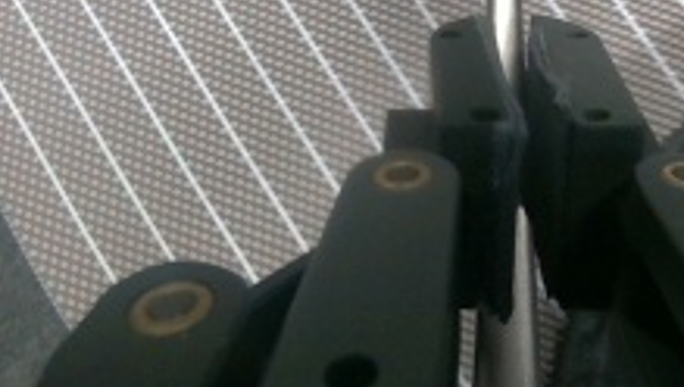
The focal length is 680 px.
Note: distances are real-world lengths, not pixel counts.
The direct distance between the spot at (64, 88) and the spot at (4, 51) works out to 1.5 cm.
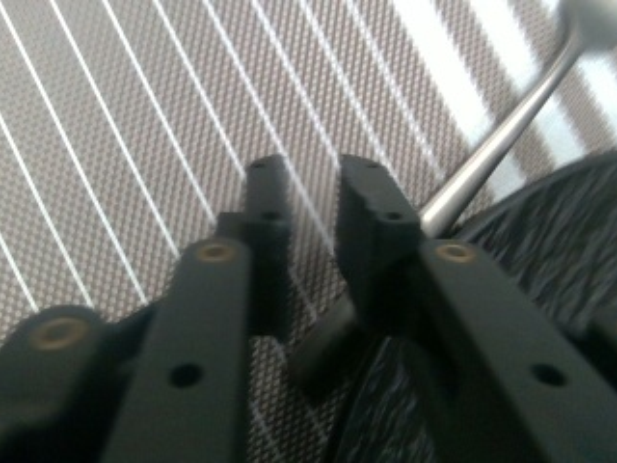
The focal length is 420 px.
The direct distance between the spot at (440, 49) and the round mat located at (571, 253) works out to 6.6 cm.
